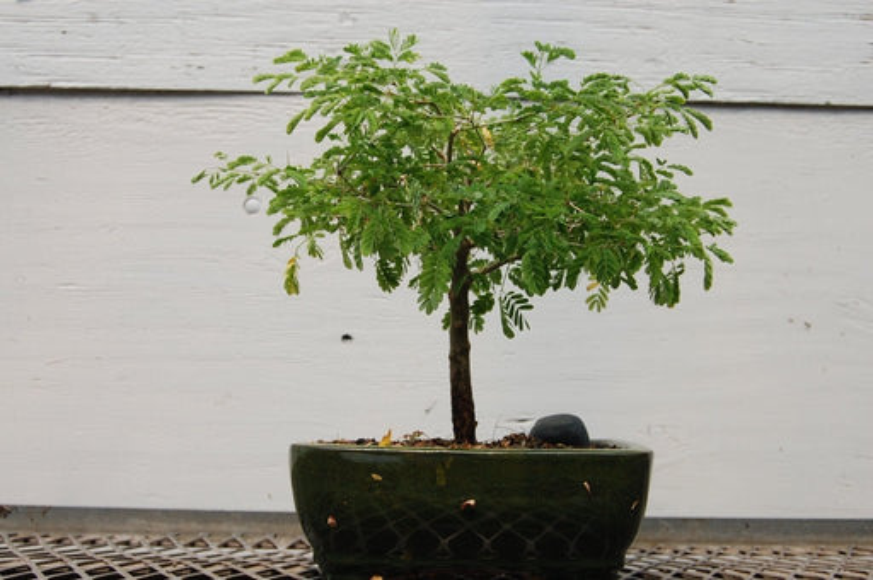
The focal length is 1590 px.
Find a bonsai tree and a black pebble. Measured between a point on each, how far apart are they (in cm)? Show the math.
Bonsai tree: at (485, 185), depth ≈ 102.2 cm
Black pebble: at (561, 430), depth ≈ 111.1 cm
Gap in the image plane ≈ 17.5 cm
Depth gap = 111.1 - 102.2 = 8.9 cm
Distance = sqrt(gap in the image plane^2 + depth gap^2) = sqrt(17.5^2 + 8.9^2) = 19.6 cm
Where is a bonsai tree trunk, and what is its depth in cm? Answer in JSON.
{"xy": [461, 348], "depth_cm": 110.0}
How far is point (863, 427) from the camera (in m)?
1.397
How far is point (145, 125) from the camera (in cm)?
141.5
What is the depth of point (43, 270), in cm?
139.7
